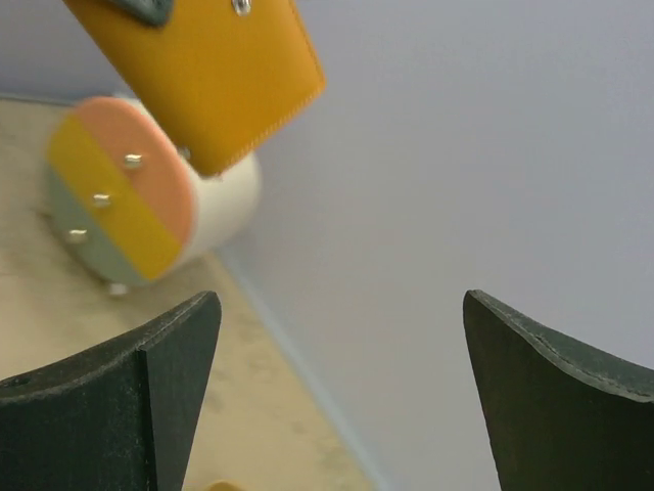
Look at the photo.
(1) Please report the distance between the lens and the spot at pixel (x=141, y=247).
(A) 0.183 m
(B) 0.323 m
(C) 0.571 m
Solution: (C)
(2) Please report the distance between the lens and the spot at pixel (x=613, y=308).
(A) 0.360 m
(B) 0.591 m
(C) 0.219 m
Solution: (B)
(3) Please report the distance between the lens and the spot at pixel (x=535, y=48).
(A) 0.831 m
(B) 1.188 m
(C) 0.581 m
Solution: (C)
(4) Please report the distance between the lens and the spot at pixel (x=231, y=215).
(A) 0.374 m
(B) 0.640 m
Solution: (B)
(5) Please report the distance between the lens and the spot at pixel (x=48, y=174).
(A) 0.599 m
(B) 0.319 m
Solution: (A)
